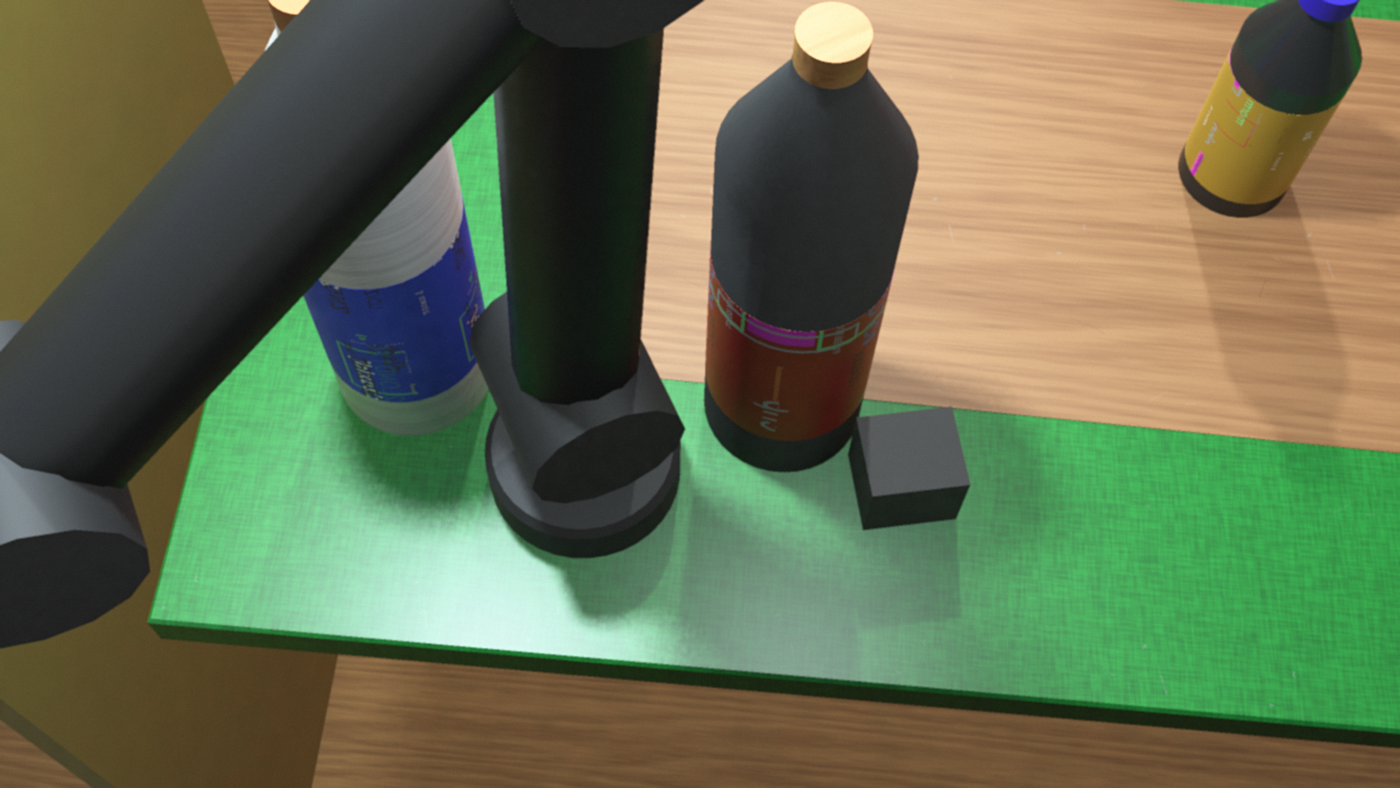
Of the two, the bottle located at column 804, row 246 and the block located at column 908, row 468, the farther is the block.
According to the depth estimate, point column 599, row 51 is 0.514 m from the camera.
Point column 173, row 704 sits 1.245 m from the camera.
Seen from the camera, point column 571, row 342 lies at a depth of 0.674 m.
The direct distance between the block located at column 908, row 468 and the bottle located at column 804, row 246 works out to 0.194 m.
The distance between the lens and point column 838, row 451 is 0.865 m.
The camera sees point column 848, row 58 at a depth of 0.599 m.
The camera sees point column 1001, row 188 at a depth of 0.951 m.
